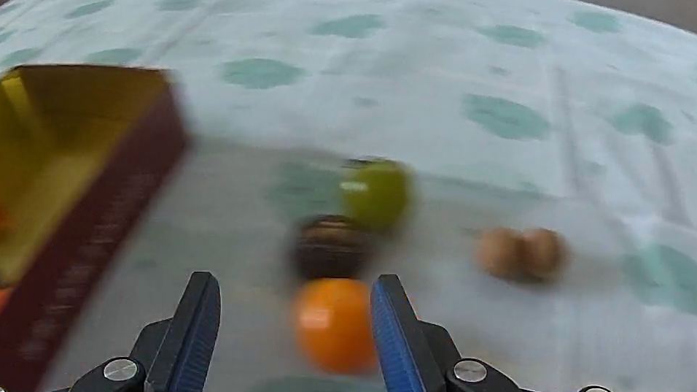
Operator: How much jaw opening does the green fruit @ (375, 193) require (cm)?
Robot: 3.5 centimetres
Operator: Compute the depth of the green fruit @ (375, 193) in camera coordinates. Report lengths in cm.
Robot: 20.8 centimetres
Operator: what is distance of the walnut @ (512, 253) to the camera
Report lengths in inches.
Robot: 7.3 inches
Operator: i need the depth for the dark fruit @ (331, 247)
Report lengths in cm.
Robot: 19.7 centimetres
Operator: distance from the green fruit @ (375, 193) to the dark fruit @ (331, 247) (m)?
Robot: 0.033 metres
